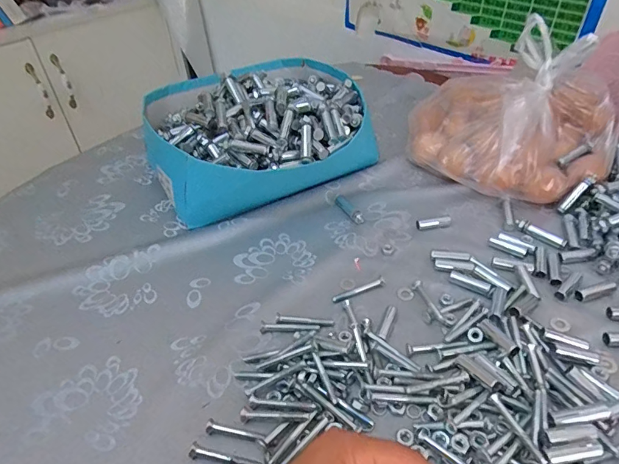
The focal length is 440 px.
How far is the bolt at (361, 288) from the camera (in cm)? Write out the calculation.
Endpoints: (332, 301), (384, 280)
Actual size ≈ 5.7 cm
Size in pixels = √((384 - 332)² + (301 - 280)²) = 56 px
Depth = focal length · actual size / size in pixels = 440 · 5.7 / 56 = 44.8 cm
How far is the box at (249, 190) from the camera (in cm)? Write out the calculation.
Endpoints: (150, 167), (363, 96)
Actual size ≈ 30.2 cm
Size in pixels = √((363 - 150)² + (167 - 96)²) = 225 px
Depth = focal length · actual size / size in pixels = 440 · 30.2 / 225 = 59.1 cm
